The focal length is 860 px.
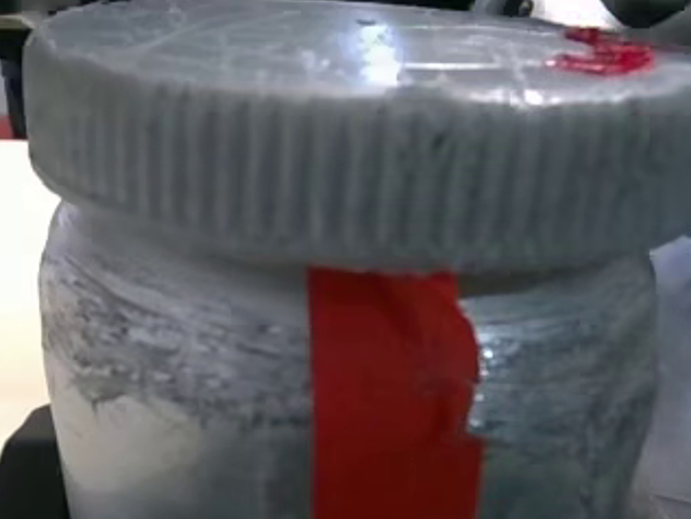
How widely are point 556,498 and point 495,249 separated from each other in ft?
0.057

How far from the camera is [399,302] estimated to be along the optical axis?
0.180ft

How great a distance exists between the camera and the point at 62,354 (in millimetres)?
59

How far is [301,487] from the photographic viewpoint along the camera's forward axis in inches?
2.14

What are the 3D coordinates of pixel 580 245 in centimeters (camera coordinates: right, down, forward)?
(1.5, -0.1, 5.8)

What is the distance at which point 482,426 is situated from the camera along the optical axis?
56 mm

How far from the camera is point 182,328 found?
55 mm

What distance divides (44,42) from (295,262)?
2.3cm

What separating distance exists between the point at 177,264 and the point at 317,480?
0.017 meters

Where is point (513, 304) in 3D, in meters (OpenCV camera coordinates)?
(0.011, 0.003, 0.058)

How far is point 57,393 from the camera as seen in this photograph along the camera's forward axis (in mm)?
60

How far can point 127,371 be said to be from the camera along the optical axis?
0.056 meters

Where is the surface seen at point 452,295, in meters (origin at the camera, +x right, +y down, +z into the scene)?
(0.007, 0.002, 0.056)

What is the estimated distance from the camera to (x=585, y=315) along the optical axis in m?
0.060

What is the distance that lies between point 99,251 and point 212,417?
0.045ft

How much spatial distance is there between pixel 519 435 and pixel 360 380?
11 millimetres

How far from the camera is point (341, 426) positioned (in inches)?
2.13
